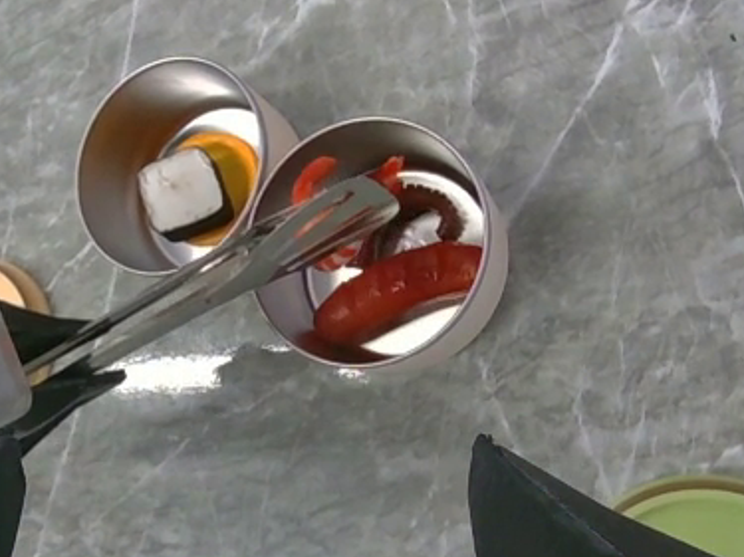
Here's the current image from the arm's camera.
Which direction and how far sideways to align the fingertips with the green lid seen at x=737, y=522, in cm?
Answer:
20.4 centimeters to the right
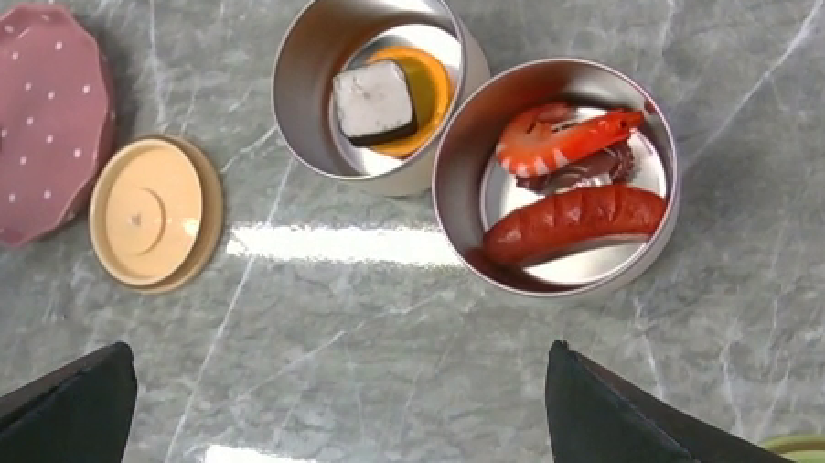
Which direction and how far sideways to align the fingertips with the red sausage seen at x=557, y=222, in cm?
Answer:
10.4 centimeters to the right
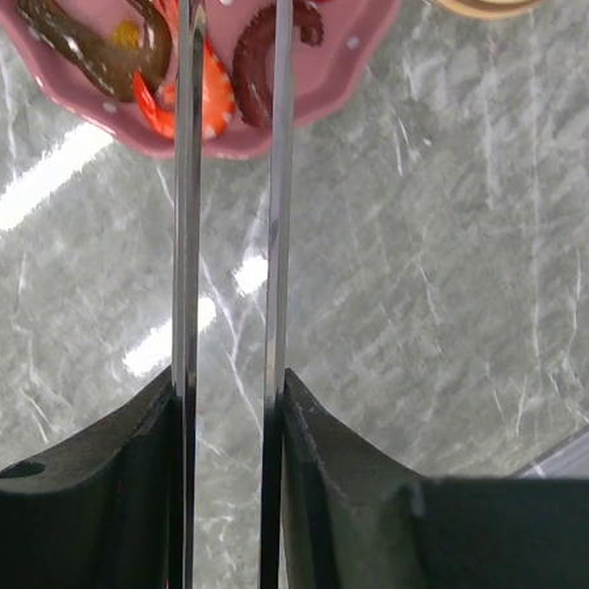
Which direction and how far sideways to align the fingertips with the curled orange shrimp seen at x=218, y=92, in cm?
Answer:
1.3 centimeters to the left
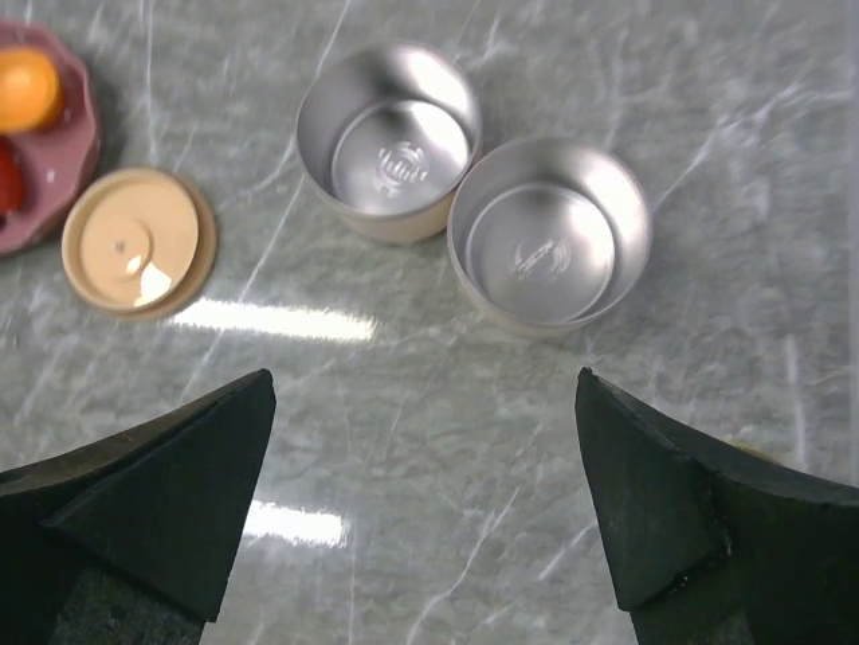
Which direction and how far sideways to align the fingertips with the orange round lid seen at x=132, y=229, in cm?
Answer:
22.2 centimeters to the left
